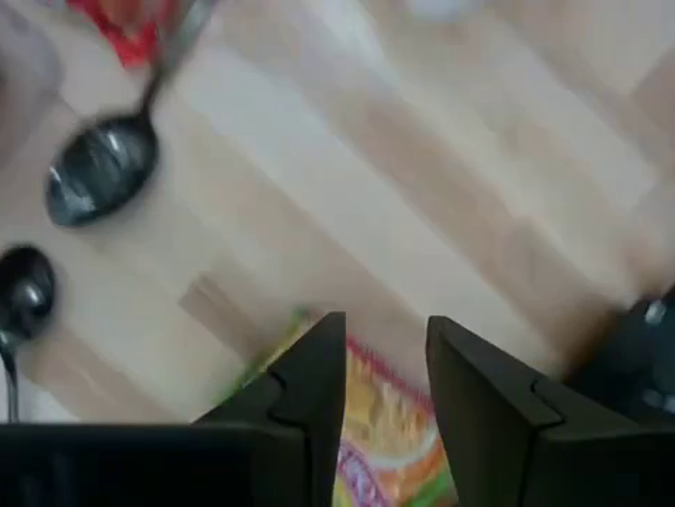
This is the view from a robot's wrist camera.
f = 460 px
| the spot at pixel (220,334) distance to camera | 26cm. |
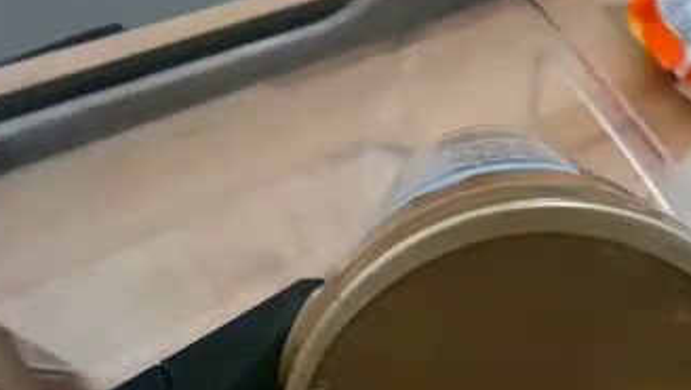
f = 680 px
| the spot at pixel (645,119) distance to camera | 35cm. |
